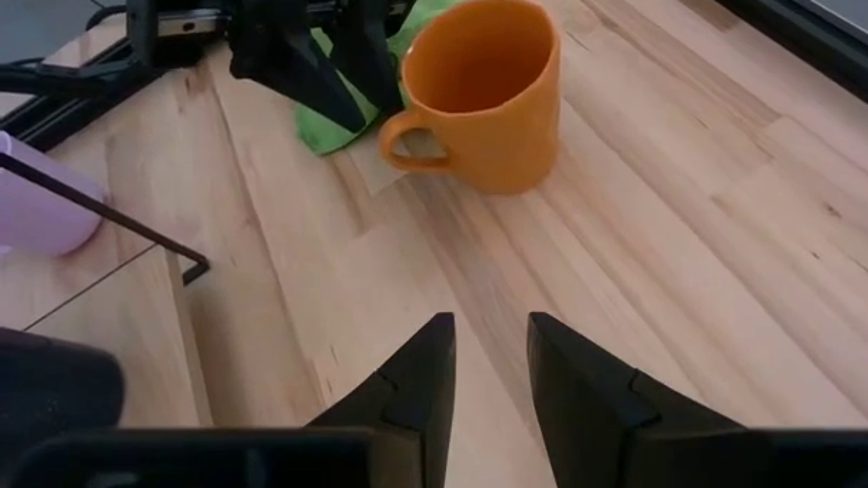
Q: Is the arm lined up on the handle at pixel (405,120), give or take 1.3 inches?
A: no
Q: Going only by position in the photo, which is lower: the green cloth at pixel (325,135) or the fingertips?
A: The fingertips are lower in the photo.
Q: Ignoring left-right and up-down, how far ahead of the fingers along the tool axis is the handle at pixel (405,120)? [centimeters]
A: It's 18.1 centimeters.
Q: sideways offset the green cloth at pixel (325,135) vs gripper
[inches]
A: Best guess: 4.7 inches to the left.
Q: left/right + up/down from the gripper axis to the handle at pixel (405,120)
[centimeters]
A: Move 3.9 centimeters to the left and 3.2 centimeters up.
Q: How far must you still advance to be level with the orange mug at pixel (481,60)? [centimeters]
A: 22.9 centimeters from the fingertips.
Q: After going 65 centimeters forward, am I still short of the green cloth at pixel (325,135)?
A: no
